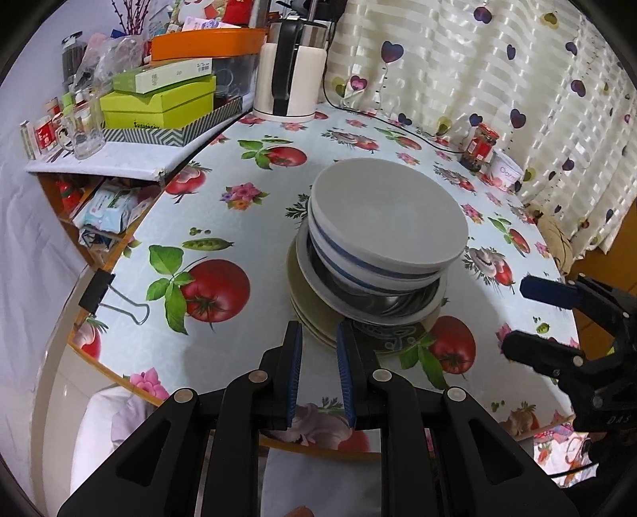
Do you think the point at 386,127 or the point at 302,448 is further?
the point at 386,127

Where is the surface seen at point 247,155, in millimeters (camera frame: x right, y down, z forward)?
(-110, -176, 347)

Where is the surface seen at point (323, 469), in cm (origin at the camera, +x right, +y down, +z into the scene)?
(0.5, 15.8, 14.2)

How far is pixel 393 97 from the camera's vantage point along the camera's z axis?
0.538 metres

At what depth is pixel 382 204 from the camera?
14.9cm

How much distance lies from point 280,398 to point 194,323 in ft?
0.496

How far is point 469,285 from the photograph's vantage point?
27.4 cm

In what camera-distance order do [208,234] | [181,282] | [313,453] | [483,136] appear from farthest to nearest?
[483,136]
[208,234]
[181,282]
[313,453]

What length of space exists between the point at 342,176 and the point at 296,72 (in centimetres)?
38.0

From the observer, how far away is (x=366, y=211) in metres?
0.142

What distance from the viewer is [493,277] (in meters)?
0.293

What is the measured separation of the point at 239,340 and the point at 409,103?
2.328ft

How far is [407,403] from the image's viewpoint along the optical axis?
0.062 metres

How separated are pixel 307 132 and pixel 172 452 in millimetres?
505

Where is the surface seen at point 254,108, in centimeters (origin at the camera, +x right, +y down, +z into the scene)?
(-13.9, -35.5, 45.1)

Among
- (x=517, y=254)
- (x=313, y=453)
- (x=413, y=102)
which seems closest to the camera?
(x=313, y=453)

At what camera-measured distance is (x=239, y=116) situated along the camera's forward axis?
484 millimetres

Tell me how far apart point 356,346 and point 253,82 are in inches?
30.65

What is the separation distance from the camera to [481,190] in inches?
18.55

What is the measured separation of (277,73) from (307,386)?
0.452 m

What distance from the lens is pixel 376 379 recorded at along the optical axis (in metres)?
0.075

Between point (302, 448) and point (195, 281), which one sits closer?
point (302, 448)
